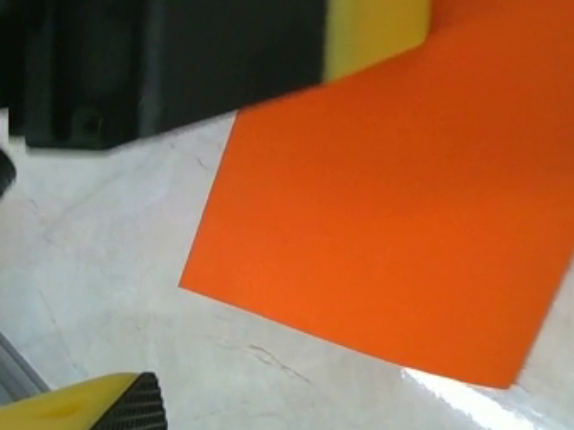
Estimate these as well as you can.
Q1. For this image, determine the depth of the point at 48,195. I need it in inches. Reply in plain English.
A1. The camera is separated from the point at 48,195 by 15.1 inches.

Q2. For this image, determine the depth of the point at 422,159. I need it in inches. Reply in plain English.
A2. The camera is separated from the point at 422,159 by 7.7 inches.

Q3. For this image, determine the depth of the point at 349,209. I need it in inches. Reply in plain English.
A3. The camera is separated from the point at 349,209 by 8.0 inches.

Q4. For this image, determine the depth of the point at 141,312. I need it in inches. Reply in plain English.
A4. The camera is separated from the point at 141,312 by 12.5 inches.

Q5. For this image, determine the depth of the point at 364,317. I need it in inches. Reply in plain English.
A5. The camera is separated from the point at 364,317 by 8.3 inches.

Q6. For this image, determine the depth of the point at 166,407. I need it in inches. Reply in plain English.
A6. The camera is separated from the point at 166,407 by 11.9 inches.

